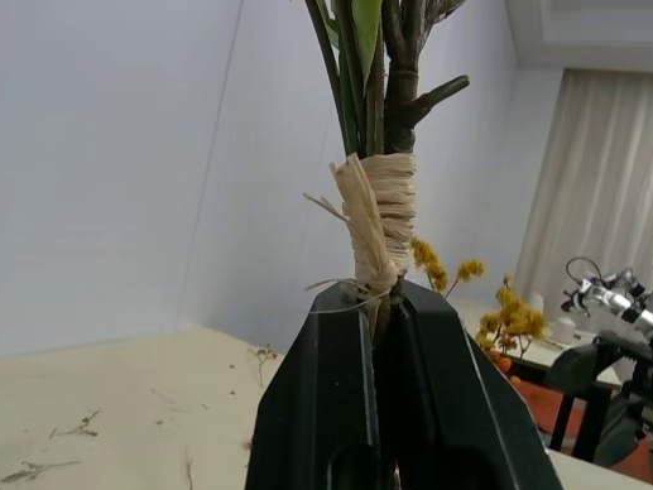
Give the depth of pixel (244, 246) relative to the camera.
Approximately 875 mm.
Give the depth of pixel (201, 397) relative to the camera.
Approximately 580 mm.
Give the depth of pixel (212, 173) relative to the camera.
Approximately 788 mm.
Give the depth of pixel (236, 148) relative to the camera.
Approximately 815 mm.
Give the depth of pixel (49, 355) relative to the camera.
Approximately 583 mm.
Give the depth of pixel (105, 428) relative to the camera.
Approximately 458 mm.
